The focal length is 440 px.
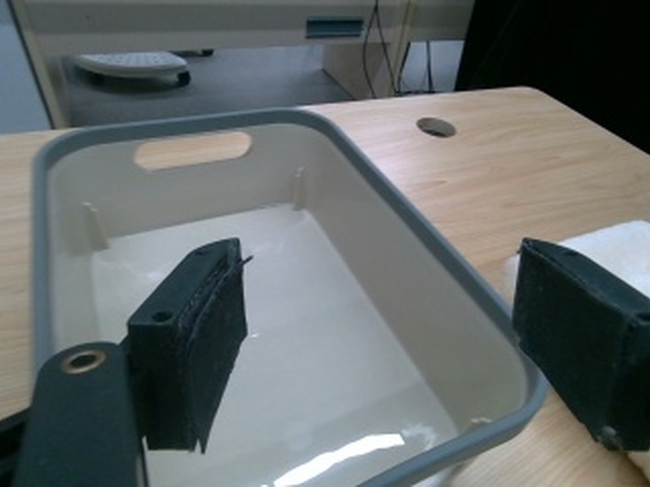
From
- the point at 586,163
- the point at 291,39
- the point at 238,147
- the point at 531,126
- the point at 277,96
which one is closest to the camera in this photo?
the point at 238,147

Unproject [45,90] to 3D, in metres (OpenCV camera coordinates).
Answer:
(-0.780, -0.429, 1.239)

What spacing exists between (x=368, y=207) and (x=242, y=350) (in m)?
0.123

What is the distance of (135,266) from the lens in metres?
0.316

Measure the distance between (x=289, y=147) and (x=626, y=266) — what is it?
26.5cm

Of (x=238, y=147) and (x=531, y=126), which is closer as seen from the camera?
(x=238, y=147)

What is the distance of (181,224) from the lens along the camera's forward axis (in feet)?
1.156

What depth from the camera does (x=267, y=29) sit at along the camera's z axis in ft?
4.601

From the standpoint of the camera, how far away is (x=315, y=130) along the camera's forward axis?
338 mm

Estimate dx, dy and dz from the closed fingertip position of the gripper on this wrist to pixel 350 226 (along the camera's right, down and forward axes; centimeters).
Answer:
(0.7, -2.0, 21.0)

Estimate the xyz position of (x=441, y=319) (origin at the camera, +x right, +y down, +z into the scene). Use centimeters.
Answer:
(6.6, 4.3, 24.7)

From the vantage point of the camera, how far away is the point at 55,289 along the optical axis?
0.202m

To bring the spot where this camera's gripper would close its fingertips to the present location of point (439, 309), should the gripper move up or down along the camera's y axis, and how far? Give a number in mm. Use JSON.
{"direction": "down", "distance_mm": 30}

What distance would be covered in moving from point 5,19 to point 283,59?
125.0cm

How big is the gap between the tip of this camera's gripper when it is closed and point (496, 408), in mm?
141

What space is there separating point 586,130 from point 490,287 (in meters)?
0.484

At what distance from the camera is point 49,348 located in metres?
0.169

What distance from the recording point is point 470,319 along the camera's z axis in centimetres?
22.5

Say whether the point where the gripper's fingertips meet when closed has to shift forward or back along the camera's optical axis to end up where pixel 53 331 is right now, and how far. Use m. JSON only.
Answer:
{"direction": "forward", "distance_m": 0.065}

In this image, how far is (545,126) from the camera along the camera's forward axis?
0.577 metres

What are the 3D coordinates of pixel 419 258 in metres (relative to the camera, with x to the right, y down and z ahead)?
(0.055, 0.009, 0.256)

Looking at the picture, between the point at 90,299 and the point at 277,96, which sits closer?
the point at 90,299

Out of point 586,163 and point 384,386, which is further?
point 586,163

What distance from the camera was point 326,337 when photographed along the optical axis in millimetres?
290

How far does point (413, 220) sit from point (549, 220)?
233 millimetres

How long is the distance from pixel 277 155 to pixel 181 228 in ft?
0.312

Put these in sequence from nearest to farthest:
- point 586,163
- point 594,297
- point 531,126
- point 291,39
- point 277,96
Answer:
point 594,297, point 586,163, point 531,126, point 291,39, point 277,96
